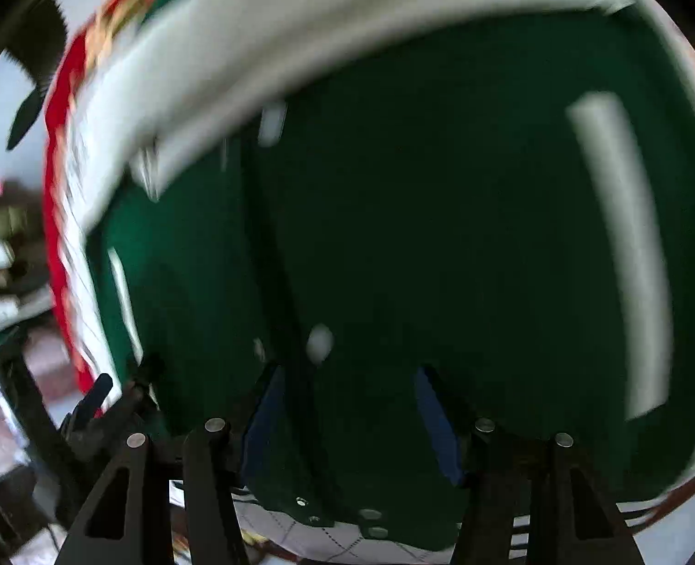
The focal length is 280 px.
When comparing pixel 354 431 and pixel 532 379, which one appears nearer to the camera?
pixel 532 379

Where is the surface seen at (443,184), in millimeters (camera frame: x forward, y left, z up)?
(108, -40, 41)

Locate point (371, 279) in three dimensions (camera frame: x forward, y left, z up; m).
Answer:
(0.127, -0.011, 0.002)

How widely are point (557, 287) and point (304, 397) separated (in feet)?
0.47

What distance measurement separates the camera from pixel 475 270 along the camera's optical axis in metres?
0.11

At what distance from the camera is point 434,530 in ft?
0.43

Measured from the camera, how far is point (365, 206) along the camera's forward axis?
0.400 feet

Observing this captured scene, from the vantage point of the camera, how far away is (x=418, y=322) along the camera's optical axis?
0.12 m

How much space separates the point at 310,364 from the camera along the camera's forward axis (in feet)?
0.48

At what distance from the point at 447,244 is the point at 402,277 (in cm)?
2.4

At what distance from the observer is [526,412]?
0.351ft

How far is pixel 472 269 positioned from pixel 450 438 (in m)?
0.07

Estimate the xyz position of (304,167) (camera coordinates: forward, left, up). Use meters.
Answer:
(0.128, 0.021, 0.056)

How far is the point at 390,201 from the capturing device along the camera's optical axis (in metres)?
0.12

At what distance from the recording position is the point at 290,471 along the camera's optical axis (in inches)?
6.73

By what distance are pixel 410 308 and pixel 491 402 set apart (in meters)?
0.06

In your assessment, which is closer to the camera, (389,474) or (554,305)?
(554,305)

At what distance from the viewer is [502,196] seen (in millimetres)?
99

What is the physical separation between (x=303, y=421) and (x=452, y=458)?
0.367 feet

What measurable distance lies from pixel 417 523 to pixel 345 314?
0.518 feet

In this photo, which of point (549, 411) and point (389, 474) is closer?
point (549, 411)
